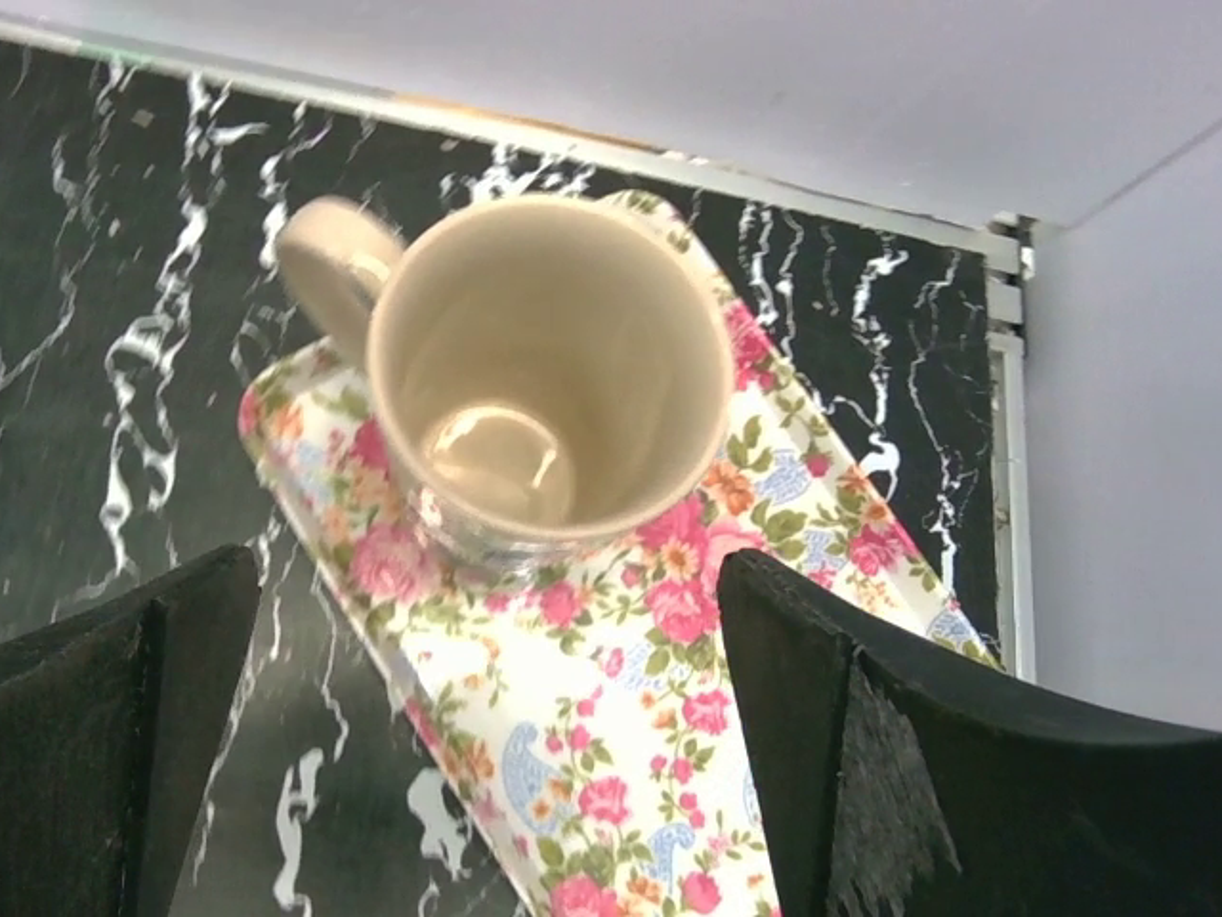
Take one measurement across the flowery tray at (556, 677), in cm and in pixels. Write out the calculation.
Real size ≈ 21.3 cm
Edges: (408, 713), (839, 441)
Size in the image = sqrt((839 - 408)^2 + (713 - 441)^2) = 510 px
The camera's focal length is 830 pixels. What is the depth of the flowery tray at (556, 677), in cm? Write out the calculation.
Distance from the camera = focal length * real size / size in the image = 830 * 21.3 / 510 = 34.7 cm
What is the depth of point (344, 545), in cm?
32.2
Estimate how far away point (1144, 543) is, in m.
0.359
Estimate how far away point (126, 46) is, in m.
0.363
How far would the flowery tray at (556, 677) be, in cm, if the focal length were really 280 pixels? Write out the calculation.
Distance from the camera = focal length * real size / size in the image = 280 * 21.3 / 510 = 11.7 cm
